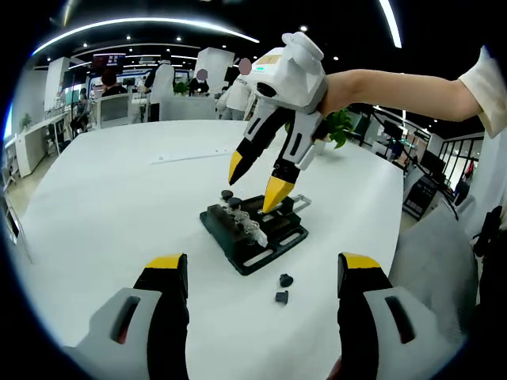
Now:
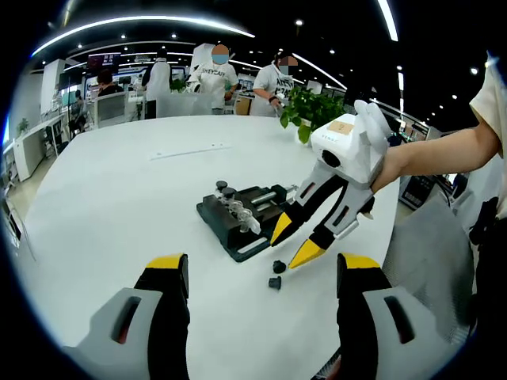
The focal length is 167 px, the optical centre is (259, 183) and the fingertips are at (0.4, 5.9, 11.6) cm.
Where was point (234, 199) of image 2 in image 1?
[240, 209]
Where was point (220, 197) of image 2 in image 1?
[225, 207]
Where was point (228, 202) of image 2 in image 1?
[234, 212]
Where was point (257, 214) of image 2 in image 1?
[264, 226]
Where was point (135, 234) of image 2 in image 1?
[135, 240]
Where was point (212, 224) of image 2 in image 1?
[217, 235]
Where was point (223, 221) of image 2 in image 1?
[229, 233]
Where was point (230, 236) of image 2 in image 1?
[235, 249]
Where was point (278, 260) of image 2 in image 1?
[285, 273]
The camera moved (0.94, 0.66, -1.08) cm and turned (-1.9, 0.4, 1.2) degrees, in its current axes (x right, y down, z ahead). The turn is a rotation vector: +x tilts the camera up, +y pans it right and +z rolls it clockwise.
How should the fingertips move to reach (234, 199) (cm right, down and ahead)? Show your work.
Match in image 1: (240, 209)
Lens distortion: small
Without the rotation = (240, 209) rotated by (1.9, -0.4, -1.2) degrees = (239, 204)
Parallax in x = 239 - 234 = 5 px, too small to triangulate
Depth: about 26.3 cm
Right of the camera = (x - centre x) * depth / focal length = (234 - 259) * 26.3 / 167 = -3.9 cm
Down from the camera = (y - centre y) * depth / focal length = (199 - 183) * 26.3 / 167 = 2.5 cm
Offset = (right, down, depth) - fingertips = (-3.9, 2.5, 26.3) - (0.4, 5.9, 11.6) = (-4.3, -3.4, 14.7) cm
Is that point where the fingertips would close? no
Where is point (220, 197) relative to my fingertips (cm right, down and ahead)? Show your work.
Match in image 1: (225, 207)
Lens distortion: small
Without the rotation = (225, 207) rotated by (1.9, -0.4, -1.2) degrees = (224, 202)
Parallax in y = 202 - 197 = 5 px, too small to triangulate
Depth: about 25.9 cm
Right of the camera = (x - centre x) * depth / focal length = (220 - 259) * 25.9 / 167 = -6.0 cm
Down from the camera = (y - centre y) * depth / focal length = (197 - 183) * 25.9 / 167 = 2.2 cm
Offset = (right, down, depth) - fingertips = (-6.0, 2.2, 25.9) - (0.4, 5.9, 11.6) = (-6.4, -3.7, 14.3) cm
Is that point where the fingertips would close? no
